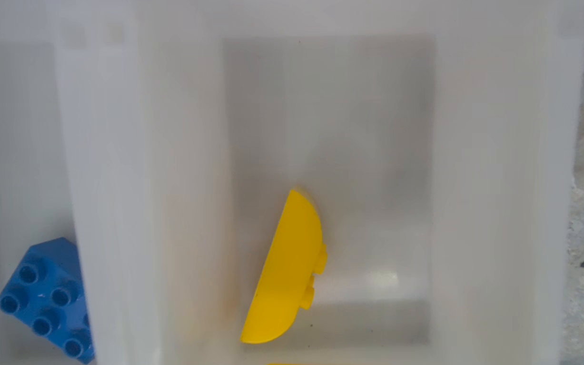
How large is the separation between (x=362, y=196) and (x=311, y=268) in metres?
0.046

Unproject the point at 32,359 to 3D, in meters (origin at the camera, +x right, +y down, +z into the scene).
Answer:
(-0.135, 0.088, 0.179)

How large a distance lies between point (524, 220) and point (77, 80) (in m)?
0.123

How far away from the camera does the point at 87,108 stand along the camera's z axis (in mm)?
92

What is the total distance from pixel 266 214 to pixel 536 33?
123 millimetres

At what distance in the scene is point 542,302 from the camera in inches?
3.06

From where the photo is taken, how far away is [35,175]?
6.91 inches

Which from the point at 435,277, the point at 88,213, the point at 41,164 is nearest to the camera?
the point at 88,213

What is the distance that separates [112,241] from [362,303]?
0.381ft

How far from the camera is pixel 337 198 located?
0.158 m

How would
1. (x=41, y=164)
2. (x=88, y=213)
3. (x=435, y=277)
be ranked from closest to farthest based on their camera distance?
(x=88, y=213)
(x=435, y=277)
(x=41, y=164)

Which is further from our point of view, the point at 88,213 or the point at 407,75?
the point at 407,75

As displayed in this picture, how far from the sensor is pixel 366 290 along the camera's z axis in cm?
15.8

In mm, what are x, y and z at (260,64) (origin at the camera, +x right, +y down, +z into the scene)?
(-13, -50, 159)

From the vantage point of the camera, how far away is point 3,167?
0.176m

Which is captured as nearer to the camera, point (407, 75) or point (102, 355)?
point (102, 355)

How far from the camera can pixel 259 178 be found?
0.529ft

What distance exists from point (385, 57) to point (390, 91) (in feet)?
0.047

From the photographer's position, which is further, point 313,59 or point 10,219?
point 10,219

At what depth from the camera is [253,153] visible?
0.528 feet

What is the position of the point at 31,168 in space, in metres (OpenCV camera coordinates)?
(-0.125, -0.005, 0.175)

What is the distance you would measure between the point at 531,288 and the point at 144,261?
107 mm

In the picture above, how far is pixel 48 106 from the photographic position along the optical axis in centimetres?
17.3
